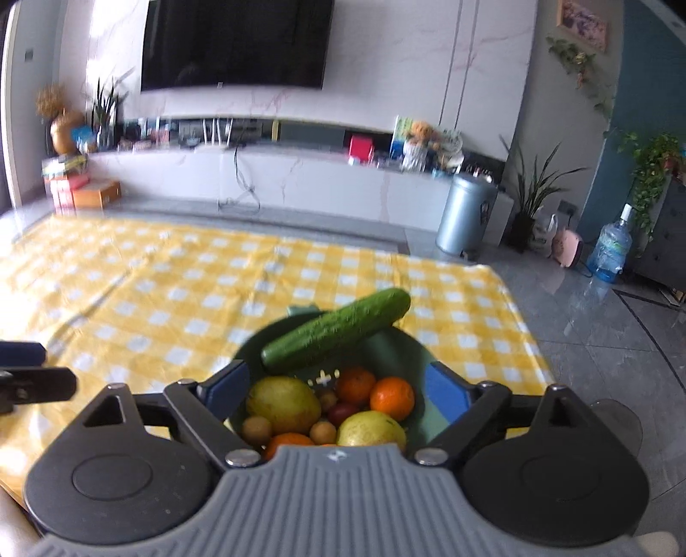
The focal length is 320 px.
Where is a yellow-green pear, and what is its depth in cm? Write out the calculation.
Pixel: (282, 405)
Edges: (255, 383), (311, 428)
Size in pixels = √((311 - 255)² + (428 - 383)²) = 72 px
Actual size ≈ 6.3 cm
Distance = focal length · actual size / size in pixels = 320 · 6.3 / 72 = 28.0 cm
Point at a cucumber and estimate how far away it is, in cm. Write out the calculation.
Pixel: (337, 330)
Edges: (263, 366), (408, 293)
Size in pixels = √((408 - 263)² + (366 - 293)²) = 162 px
Actual size ≈ 15.6 cm
Distance = focal length · actual size / size in pixels = 320 · 15.6 / 162 = 30.8 cm
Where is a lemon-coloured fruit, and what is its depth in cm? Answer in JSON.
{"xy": [370, 431], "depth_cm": 24.8}
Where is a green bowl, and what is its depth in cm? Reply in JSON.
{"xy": [411, 342], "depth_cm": 31.7}
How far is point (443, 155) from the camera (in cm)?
172.0
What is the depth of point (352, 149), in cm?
172.8
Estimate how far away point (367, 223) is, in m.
1.767
